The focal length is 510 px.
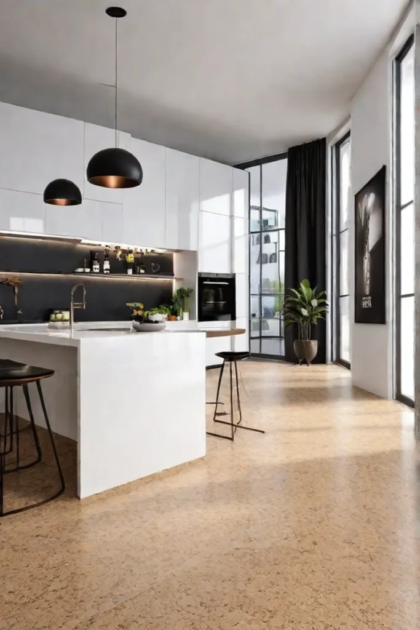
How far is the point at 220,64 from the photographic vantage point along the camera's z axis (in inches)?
207

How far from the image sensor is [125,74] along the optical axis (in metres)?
5.43

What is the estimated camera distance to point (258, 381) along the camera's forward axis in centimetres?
646

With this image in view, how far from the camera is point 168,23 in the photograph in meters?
4.50

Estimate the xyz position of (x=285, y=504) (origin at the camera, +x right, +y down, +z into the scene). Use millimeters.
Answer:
(382, 955, 2559)

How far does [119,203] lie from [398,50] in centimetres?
354

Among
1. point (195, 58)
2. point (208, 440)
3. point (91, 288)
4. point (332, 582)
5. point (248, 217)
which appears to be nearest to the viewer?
point (332, 582)

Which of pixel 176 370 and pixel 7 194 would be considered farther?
pixel 7 194

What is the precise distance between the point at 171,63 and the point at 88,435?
4.12 m

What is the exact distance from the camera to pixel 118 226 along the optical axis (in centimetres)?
646

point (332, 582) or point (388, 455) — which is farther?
point (388, 455)

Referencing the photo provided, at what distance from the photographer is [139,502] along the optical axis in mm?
2594

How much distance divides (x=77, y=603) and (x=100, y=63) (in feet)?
16.4

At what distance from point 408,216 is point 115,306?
4.05 m

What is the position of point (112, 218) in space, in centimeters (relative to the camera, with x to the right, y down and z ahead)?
(-122, -122, 638)

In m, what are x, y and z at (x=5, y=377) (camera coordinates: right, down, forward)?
(-1.00, 0.31, 2.48)

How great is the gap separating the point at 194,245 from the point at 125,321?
1.57 m

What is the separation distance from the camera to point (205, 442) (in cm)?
335

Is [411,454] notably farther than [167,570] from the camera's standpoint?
Yes

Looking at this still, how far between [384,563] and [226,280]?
625 cm

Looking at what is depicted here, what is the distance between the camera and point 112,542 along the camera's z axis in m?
2.15

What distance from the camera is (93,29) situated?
14.9 feet

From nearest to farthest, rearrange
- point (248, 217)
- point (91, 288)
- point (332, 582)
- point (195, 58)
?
point (332, 582)
point (195, 58)
point (91, 288)
point (248, 217)
